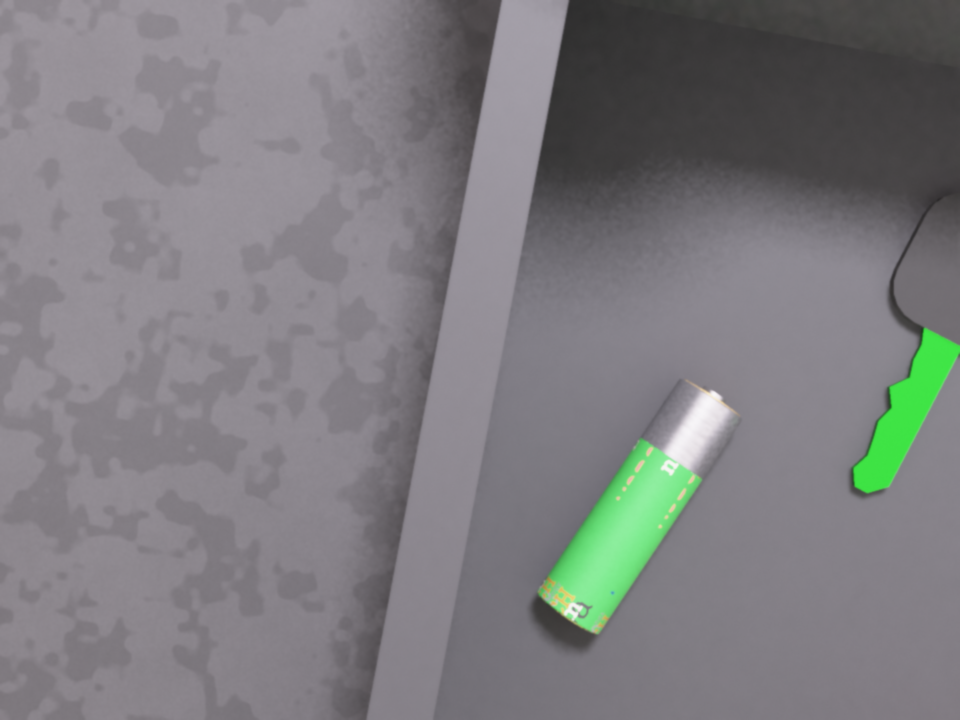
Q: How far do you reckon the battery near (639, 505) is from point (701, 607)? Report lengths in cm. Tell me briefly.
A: About 2.9 centimetres apart.
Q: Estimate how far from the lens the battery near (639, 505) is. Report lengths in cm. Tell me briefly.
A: I'd estimate 33.5 centimetres.
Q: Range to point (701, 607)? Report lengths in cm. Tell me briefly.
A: Depth: 34.9 centimetres.
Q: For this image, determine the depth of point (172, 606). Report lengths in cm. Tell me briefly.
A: Its depth is about 35.3 centimetres.
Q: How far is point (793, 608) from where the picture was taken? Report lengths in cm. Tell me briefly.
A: Estimated at 34.9 centimetres.
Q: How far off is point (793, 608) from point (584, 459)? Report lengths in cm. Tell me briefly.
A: I'd say 5.0 centimetres.
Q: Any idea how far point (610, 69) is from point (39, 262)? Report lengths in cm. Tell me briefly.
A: Just about 11.9 centimetres.
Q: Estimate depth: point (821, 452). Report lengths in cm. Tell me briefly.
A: Point (821, 452) sits about 34.9 centimetres away.
